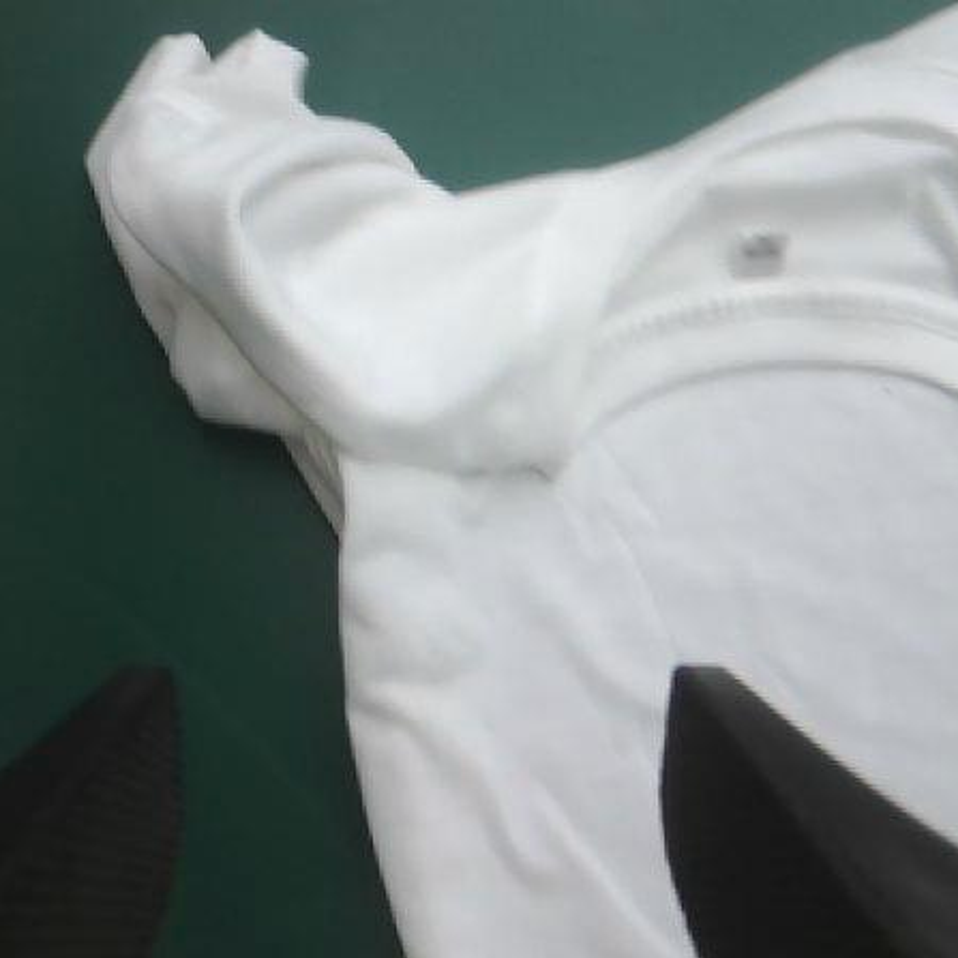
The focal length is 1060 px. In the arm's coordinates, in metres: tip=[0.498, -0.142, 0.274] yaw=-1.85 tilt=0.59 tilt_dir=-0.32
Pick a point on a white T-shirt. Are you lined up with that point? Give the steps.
White T-shirt: pixel (749, 397)
Where the gripper would land: (411, 721)
Offset right in the image ~ 0.100 m
Offset up in the image ~ 0.089 m
Image right, in the arm's axes = (cos(yaw), sin(yaw)) = (cos(-1.85), sin(-1.85)) = (-0.276, -0.961)
Image up, in the arm's axes = (-sin(yaw), cos(yaw)) = (0.961, -0.276)
Move = offset right * image right + offset up * image up = 0.100 * (-0.276, -0.961) + 0.089 * (0.961, -0.276) = (0.058, -0.121) m
New position = tip + move = (0.498, -0.142) + (0.058, -0.121) = (0.556, -0.263) m
Distance to move = sqrt(0.058**2 + (-0.121)**2) = 0.134 m
Lined up (within 0.02 m)? 0.134 >= 0.02, so no
